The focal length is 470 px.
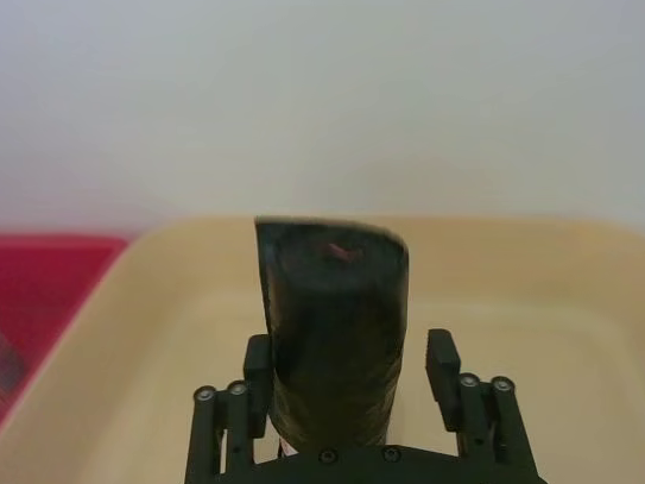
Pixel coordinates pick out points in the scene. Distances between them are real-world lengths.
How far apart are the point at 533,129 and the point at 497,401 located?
0.725 ft

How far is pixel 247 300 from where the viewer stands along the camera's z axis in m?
0.381

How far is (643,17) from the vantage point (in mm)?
253

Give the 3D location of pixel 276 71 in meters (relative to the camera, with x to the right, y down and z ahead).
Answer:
(-0.029, -0.107, 0.295)

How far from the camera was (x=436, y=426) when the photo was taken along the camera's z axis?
0.999ft

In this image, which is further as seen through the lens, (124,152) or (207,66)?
(124,152)

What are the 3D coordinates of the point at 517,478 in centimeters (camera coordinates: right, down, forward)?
(4.5, 5.5, 10.7)

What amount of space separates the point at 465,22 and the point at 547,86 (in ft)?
0.221

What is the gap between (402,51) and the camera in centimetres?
28.0

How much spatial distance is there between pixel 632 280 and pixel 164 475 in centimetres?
33.4

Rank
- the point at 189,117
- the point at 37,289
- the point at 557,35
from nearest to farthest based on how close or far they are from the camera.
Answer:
the point at 557,35 → the point at 189,117 → the point at 37,289

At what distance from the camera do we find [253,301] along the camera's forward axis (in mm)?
381

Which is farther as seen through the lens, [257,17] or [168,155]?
[168,155]

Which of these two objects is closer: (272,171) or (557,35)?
(557,35)

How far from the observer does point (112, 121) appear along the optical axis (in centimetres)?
33.9

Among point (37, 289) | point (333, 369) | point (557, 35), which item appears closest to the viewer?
point (333, 369)

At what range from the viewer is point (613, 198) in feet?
1.092

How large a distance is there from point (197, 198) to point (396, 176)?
15.7 cm

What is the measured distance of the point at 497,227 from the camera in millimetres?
321

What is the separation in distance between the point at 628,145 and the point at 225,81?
10.63 inches

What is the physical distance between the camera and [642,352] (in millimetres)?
313

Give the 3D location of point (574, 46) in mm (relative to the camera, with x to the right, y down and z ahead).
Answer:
(146, -113, 267)

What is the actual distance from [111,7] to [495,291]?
32.4 cm
